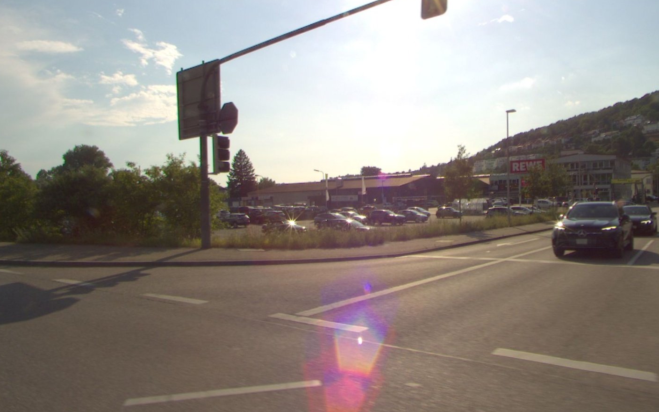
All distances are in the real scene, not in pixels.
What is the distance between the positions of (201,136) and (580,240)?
11.7 m

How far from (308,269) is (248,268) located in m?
1.46

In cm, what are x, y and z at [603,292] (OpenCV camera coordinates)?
(477, 144, 760)

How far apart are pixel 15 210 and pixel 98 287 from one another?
1411 cm

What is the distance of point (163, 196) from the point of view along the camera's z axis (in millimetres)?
17386

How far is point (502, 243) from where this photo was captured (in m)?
19.6

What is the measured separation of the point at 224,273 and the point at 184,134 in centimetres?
698

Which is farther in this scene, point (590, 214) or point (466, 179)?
point (466, 179)

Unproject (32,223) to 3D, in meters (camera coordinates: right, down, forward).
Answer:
(-12.05, 0.69, 20.00)

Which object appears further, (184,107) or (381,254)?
(184,107)

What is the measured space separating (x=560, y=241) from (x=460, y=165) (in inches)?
662

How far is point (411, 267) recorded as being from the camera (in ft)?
37.4

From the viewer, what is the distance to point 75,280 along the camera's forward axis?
954 centimetres

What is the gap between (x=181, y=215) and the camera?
16716 mm

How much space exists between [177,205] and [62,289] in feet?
32.6

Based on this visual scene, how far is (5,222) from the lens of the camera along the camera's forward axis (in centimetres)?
1968

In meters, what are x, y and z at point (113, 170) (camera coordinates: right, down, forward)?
(-7.81, -1.23, 17.52)

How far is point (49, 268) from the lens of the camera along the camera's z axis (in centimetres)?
1151

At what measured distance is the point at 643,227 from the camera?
2079 cm

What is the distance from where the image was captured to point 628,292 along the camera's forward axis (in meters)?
7.56

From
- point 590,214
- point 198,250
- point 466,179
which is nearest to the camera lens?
point 198,250

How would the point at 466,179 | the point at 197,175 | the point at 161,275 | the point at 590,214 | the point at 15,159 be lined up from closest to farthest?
the point at 161,275 → the point at 590,214 → the point at 197,175 → the point at 15,159 → the point at 466,179

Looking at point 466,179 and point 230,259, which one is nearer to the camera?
point 230,259
